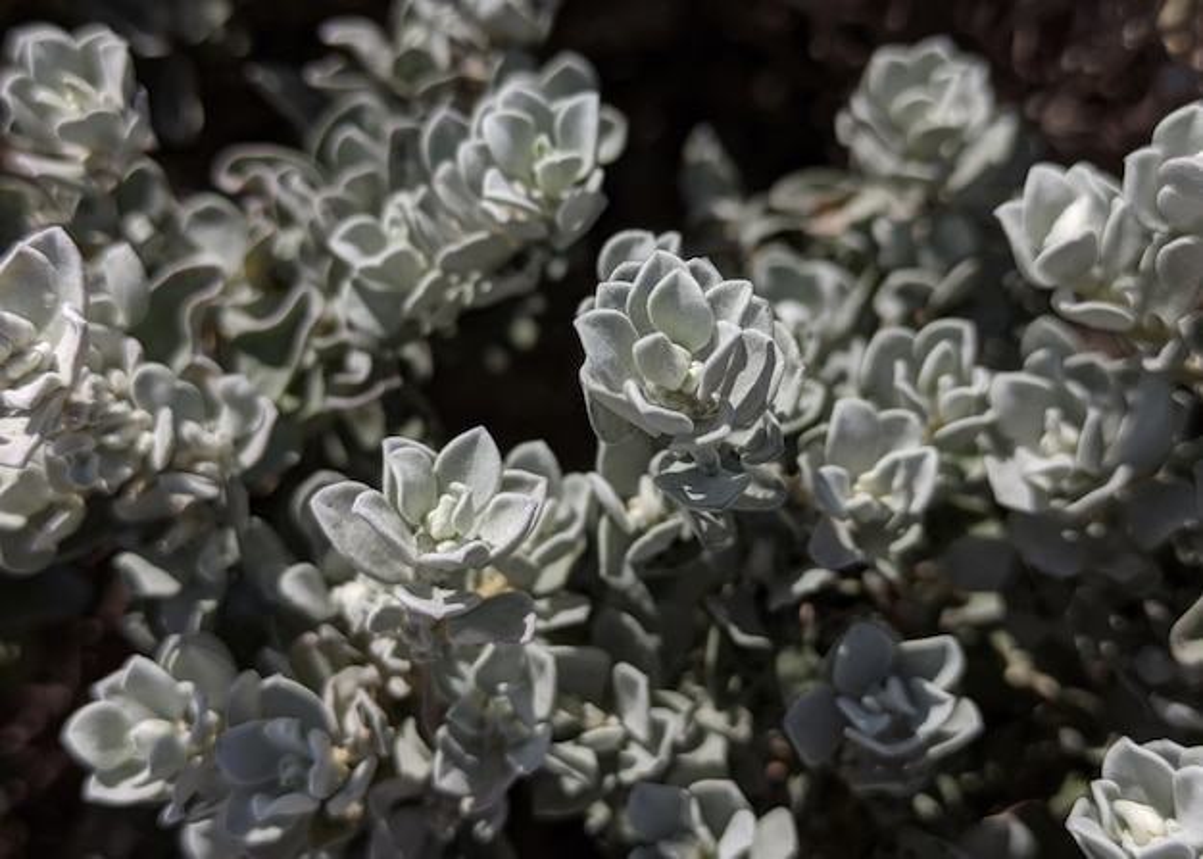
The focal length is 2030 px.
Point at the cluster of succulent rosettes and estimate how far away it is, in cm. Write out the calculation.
Pixel: (421, 208)
Endpoints: (256, 281), (621, 123)
Size in pixels = √((621 − 256)² + (281 − 123)²) = 398 px
Real size ≈ 6.1 cm
Depth = focal length × real size / size in pixels = 2030 × 6.1 / 398 = 31.1 cm
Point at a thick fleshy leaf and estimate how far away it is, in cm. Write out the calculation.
Pixel: (356, 533)
Endpoints: (321, 489), (396, 581)
Size in pixels = √((396 − 321)² + (581 − 489)²) = 119 px
Real size ≈ 1.5 cm
Depth = focal length × real size / size in pixels = 2030 × 1.5 / 119 = 25.6 cm
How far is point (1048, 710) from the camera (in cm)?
30.9
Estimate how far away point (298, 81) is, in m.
0.36
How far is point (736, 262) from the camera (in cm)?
35.0
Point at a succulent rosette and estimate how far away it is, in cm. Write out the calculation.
Pixel: (884, 710)
Endpoints: (792, 742), (963, 671)
Size in pixels = √((963 − 792)² + (742 − 671)²) = 185 px
Real size ≈ 2.6 cm
Depth = focal length × real size / size in pixels = 2030 × 2.6 / 185 = 28.5 cm
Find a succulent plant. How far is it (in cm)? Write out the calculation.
Pixel: (687, 375)
Endpoints: (619, 237), (750, 504)
Size in pixels = √((750 − 619)² + (504 − 237)²) = 297 px
Real size ≈ 3.7 cm
Depth = focal length × real size / size in pixels = 2030 × 3.7 / 297 = 25.3 cm
